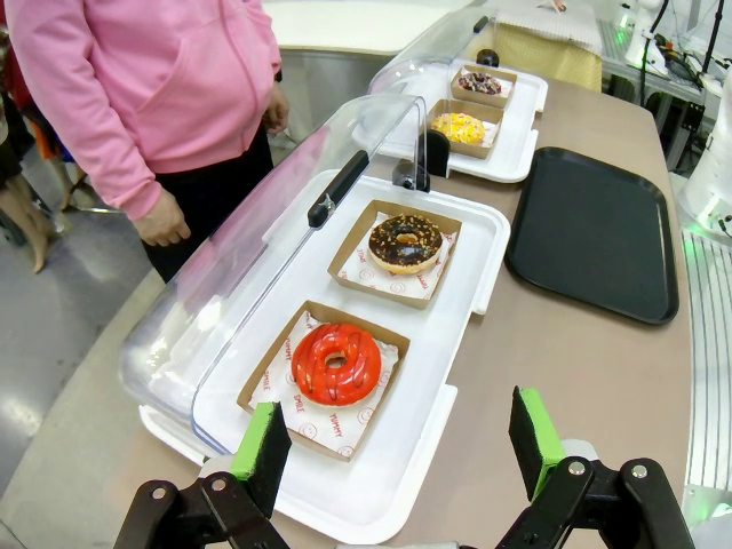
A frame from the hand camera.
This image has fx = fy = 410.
How wide is the donut @ (326, 382) where the fingers would close on it?
3.5 inches
How far apart, point to point, are the cardboard box @ (448, 225) and the donut @ (326, 382)?
11.0 inches
Estimate the distance between the camera and the donut @ (326, 382).
15.7 inches
